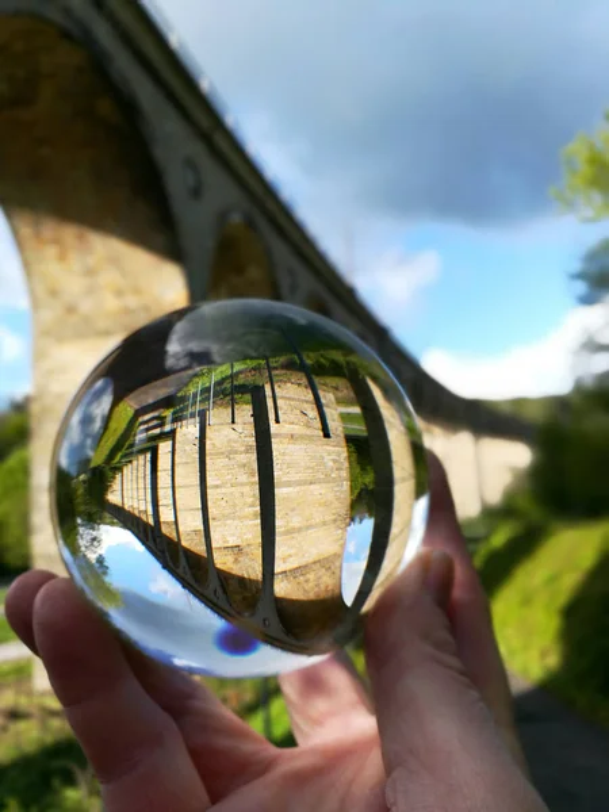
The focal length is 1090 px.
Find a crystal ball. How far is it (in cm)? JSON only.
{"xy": [238, 486], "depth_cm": 21.9}
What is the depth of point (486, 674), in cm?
26.8
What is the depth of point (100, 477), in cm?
23.0
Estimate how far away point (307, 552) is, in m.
0.226
